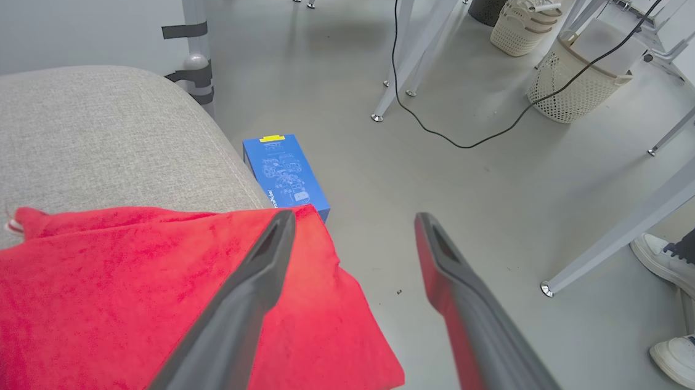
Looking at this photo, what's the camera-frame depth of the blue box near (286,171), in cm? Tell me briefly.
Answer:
About 79.2 cm from the camera.
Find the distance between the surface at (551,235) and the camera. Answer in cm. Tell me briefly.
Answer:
It's about 126.4 cm away.
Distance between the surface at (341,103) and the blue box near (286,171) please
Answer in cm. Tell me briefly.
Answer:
About 73.0 cm.
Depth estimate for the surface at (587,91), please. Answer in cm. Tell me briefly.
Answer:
Its depth is about 166.5 cm.
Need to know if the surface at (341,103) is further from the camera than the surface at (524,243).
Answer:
yep
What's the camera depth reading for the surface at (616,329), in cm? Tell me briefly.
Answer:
Depth: 107.2 cm.
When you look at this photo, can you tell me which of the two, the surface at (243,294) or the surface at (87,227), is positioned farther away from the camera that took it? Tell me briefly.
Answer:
The surface at (87,227) is farther.
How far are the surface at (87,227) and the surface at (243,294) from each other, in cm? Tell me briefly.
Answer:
17.2 cm
